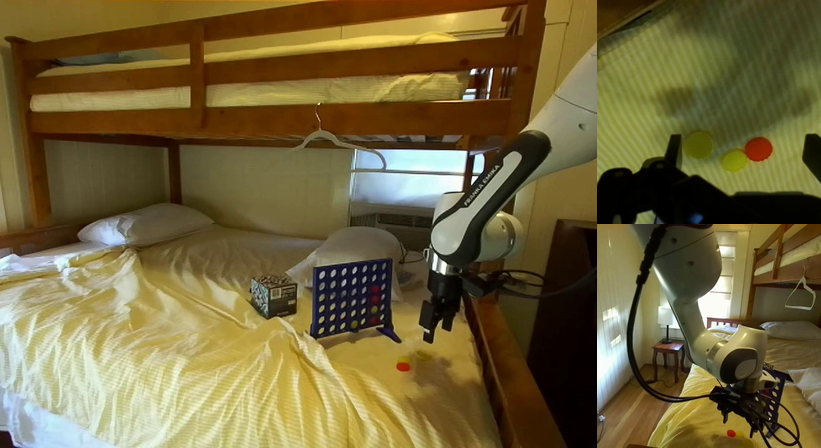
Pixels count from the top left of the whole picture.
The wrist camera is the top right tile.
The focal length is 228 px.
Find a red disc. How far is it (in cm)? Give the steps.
Location: (758, 148)
Endpoints: (746, 156), (770, 142)
Apparent size = √((770 - 746)² + (156 - 142)²) = 28 px
Physical size ≈ 3.2 cm
Distance = focal length × physical size / apparent size = 228 × 3.2 / 28 = 26.1 cm
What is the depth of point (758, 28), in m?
0.217
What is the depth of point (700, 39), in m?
0.221
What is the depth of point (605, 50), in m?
0.226
